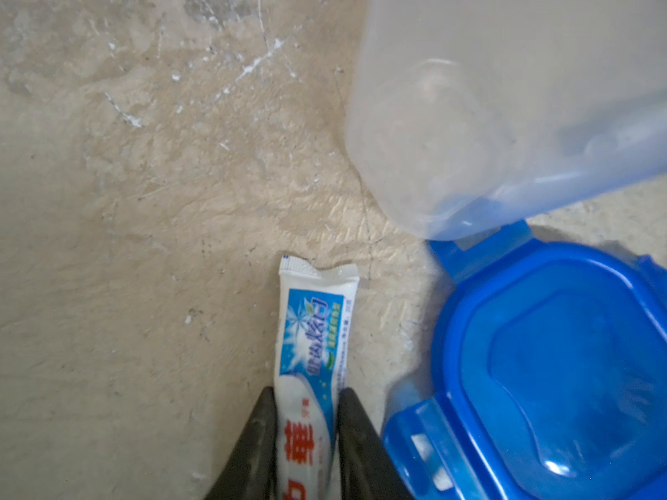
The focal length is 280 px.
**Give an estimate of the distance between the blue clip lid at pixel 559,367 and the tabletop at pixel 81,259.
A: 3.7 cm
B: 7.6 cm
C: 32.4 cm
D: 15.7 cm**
D: 15.7 cm

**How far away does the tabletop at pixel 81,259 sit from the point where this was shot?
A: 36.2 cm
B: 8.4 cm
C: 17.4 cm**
B: 8.4 cm

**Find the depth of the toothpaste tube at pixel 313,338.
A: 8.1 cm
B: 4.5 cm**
A: 8.1 cm

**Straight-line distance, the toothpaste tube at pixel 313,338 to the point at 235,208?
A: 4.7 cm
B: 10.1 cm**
A: 4.7 cm

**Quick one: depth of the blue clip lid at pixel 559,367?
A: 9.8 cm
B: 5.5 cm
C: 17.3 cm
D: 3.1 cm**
A: 9.8 cm

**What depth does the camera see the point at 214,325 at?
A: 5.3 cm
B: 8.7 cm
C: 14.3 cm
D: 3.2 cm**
B: 8.7 cm

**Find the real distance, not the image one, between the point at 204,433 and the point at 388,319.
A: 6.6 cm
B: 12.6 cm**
A: 6.6 cm

